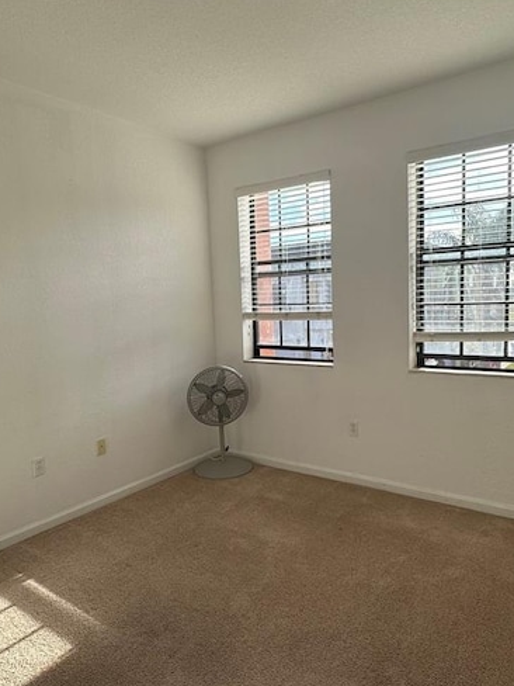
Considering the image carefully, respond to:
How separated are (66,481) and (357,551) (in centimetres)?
189

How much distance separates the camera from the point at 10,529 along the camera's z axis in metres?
2.99

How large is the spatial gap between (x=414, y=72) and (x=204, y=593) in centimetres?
309

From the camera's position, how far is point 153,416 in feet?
12.7

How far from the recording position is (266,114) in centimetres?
355

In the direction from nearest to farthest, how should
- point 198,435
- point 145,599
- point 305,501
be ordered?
1. point 145,599
2. point 305,501
3. point 198,435

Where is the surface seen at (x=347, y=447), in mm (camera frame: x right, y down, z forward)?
(671, 778, 3699)

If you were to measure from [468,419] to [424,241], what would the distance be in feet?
3.89

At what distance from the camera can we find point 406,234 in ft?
10.8

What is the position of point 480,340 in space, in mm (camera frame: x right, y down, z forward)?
(1402, -10, 3127)

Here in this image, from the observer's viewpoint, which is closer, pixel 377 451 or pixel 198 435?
pixel 377 451

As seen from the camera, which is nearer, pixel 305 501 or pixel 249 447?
pixel 305 501

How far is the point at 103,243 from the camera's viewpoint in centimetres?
348

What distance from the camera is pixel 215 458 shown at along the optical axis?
4249mm

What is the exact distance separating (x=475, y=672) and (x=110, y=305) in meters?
2.92

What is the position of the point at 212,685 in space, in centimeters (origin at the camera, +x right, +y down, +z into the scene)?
(-16, 126, 183)

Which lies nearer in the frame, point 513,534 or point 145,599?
point 145,599

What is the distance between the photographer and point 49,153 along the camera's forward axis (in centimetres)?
316

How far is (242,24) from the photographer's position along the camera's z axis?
2329 millimetres

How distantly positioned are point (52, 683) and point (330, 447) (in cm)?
238

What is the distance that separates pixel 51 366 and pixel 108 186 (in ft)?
4.26

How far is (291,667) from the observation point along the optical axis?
1.90m

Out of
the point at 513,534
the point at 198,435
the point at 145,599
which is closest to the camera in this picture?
the point at 145,599
